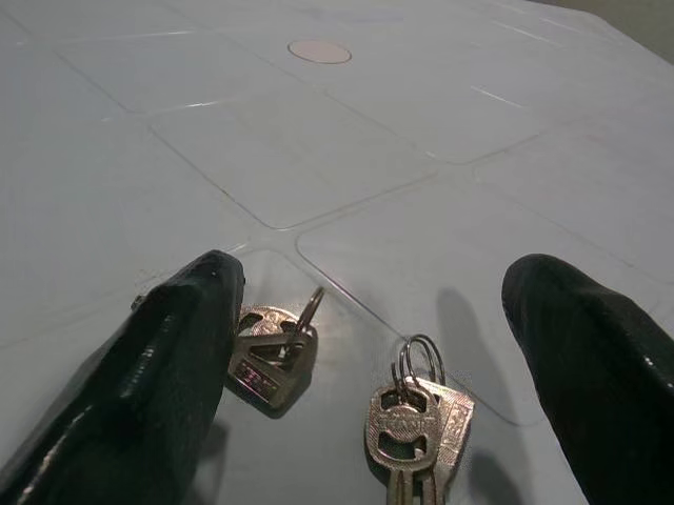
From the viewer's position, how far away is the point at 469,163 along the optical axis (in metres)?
0.233

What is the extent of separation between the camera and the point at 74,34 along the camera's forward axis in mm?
281

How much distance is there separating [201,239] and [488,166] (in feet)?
0.511

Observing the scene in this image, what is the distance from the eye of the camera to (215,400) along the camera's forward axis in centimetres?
8.4

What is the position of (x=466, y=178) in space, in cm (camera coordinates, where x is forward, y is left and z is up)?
(22.1, -6.6, 3.5)

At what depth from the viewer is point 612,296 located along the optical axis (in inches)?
2.92

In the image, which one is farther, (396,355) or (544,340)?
(396,355)

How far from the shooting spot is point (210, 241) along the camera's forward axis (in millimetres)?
162

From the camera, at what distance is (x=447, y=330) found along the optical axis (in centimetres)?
14.6

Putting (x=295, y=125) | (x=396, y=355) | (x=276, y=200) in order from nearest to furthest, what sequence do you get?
1. (x=396, y=355)
2. (x=276, y=200)
3. (x=295, y=125)

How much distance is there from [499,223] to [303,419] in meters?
0.128

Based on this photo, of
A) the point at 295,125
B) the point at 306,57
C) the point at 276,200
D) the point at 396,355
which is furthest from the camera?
the point at 306,57

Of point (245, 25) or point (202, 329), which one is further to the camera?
point (245, 25)

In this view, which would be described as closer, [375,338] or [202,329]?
[202,329]

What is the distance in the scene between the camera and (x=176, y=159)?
0.197m

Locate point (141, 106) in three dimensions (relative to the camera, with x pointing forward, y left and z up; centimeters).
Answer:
(22.7, 10.3, 7.4)

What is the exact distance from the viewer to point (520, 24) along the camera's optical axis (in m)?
0.491

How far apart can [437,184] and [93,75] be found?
0.660ft

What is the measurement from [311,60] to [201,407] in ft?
0.931

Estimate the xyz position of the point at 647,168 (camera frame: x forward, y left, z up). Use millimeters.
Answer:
(262, -188, 47)

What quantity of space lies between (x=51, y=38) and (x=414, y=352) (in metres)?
0.294

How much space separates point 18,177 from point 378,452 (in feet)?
0.562

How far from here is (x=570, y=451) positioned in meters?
0.077
